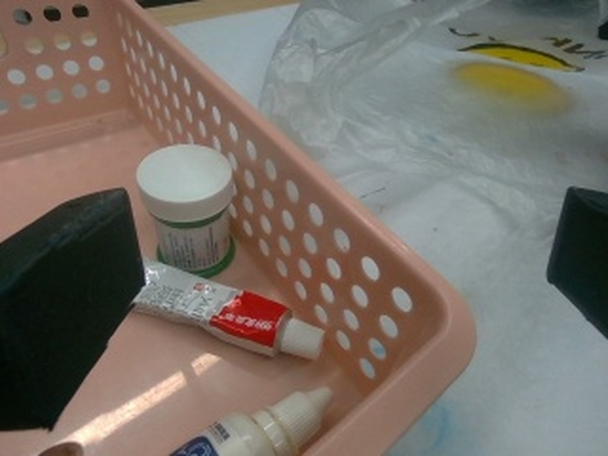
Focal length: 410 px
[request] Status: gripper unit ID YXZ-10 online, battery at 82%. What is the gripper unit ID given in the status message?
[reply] The gripper unit ID is YXZ-10.
[request] The basket wall at 341,276 is how far from the point at 116,40 (cm)? A rough figure will do.
[reply] 22 centimeters.
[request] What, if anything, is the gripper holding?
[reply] Nothing; it is open.
[request] How long would a straight line from the white jar at 187,200 to the small dropper bottle at 253,432 be (cm)? A rough figure will do.
[reply] 9 centimeters.
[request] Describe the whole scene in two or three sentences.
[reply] A pink plastic basket with round holes in its sides holds a white-lidded jar, a red-and-white tube and a bottle with a pointed cap. A see-through plastic bag with yellow and black printing lies on the white surface beside it. Two dark gripper fingers show at the left and right edges of the view.
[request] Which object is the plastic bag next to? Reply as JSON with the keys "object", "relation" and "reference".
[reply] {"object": "plastic bag", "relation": "next to", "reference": "pink basket"}
